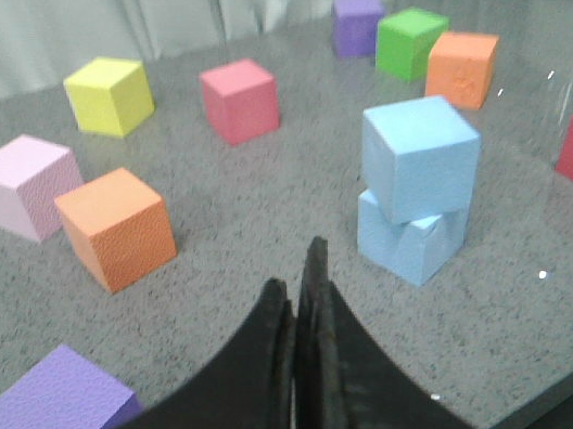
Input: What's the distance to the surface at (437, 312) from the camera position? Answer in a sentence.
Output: It's about 14.9 inches away.
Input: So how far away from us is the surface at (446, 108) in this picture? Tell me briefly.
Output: Close to 14.3 inches.
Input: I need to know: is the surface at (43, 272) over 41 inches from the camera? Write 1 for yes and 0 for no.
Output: 0
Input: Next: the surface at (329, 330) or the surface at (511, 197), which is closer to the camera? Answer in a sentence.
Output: That would be the surface at (329, 330).
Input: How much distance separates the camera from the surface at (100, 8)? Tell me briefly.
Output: 27.2 inches, roughly.
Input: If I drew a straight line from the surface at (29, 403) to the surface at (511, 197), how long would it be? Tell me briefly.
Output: ~15.6 inches
